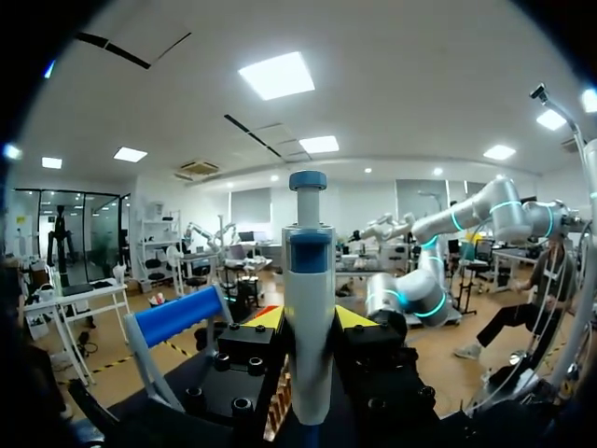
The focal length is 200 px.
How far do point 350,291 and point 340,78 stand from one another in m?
2.74

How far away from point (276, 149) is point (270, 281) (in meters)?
2.75

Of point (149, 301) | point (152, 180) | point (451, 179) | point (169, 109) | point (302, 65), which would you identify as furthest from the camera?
point (451, 179)

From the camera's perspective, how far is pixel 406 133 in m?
2.57

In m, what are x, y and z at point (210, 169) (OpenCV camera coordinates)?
(-2.188, -1.444, 3.896)

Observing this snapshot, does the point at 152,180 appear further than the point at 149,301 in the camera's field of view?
Yes

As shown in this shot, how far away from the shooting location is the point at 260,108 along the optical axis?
201.1 centimetres

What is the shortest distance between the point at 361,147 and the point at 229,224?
9.405 ft

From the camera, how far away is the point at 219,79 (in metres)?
1.35

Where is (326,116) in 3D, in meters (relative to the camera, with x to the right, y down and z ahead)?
(0.237, -1.550, 2.279)

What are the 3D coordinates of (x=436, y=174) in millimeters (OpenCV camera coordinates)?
(3283, -1532, 4153)

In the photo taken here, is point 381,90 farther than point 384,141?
No

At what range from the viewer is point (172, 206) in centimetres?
431.3

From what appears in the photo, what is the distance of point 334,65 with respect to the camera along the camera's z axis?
1.32 metres

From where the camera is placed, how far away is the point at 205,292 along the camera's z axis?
44.4 cm

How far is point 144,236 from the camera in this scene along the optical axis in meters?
3.41

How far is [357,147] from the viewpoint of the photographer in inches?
129.68

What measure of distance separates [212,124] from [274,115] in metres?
0.88

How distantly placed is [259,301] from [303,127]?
2.78 m

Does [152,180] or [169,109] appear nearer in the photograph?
[169,109]

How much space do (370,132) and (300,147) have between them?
1.30 m

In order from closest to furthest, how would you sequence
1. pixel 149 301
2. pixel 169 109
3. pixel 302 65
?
pixel 302 65, pixel 169 109, pixel 149 301

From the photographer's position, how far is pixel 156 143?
2246 millimetres
